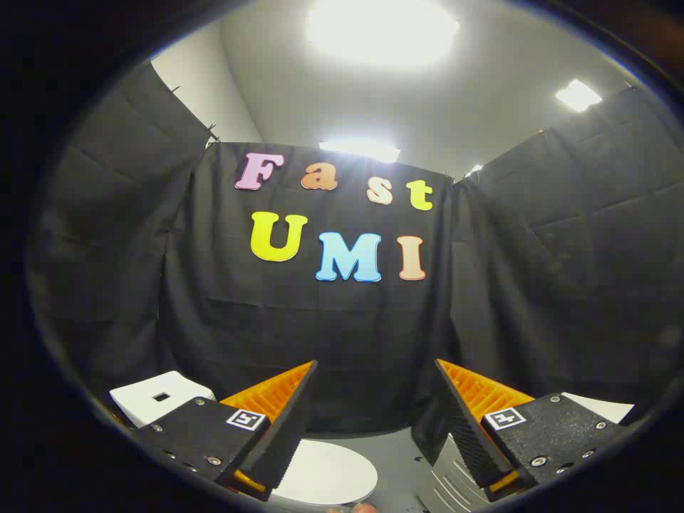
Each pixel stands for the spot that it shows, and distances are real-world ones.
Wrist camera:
distance from the spot at x=244, y=218 to the spot at x=375, y=93 = 2.22 metres
the spot at x=421, y=238 camera depth = 1.33 metres
the spot at x=276, y=199 → the spot at x=353, y=206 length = 0.48 metres
camera-to-spot at x=244, y=218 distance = 1.30 metres
